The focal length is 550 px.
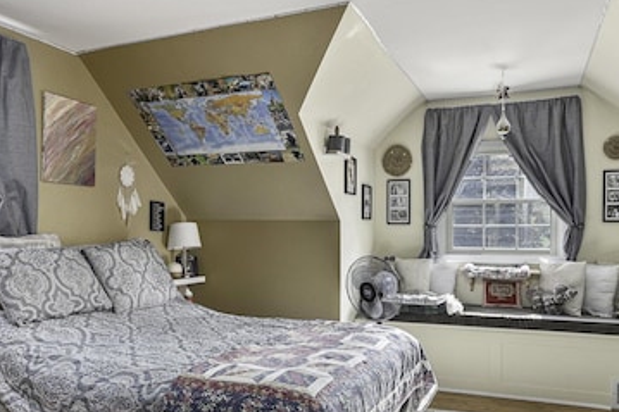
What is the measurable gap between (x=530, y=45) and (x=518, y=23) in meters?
0.42

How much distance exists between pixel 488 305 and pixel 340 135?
1.93 metres

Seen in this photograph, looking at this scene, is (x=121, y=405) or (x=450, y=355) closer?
(x=121, y=405)

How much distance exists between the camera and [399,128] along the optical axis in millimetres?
5250

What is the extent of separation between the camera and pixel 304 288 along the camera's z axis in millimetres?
4457

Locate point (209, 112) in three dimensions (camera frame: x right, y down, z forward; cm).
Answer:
(-73, -67, 404)

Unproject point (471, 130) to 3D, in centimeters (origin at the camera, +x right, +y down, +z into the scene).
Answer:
(141, -65, 497)

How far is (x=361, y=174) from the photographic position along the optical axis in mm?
4972

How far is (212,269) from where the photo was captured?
4.79 m

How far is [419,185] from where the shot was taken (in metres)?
5.18

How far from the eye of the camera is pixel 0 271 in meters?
2.82

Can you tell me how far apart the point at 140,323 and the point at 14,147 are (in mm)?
1309

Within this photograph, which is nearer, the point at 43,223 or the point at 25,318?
the point at 25,318

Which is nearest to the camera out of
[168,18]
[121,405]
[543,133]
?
[121,405]

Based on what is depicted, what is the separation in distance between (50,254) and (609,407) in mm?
3865

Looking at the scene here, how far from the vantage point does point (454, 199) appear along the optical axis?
5.19 m

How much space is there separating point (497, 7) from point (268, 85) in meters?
1.44

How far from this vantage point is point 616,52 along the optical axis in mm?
3650

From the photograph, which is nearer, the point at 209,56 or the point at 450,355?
the point at 209,56

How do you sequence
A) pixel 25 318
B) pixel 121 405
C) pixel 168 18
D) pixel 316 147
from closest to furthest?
pixel 121 405 < pixel 25 318 < pixel 168 18 < pixel 316 147

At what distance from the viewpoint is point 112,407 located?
2.16m

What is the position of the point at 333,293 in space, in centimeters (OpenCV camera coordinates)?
(19, 70, 435)

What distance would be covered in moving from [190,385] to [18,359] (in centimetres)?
95
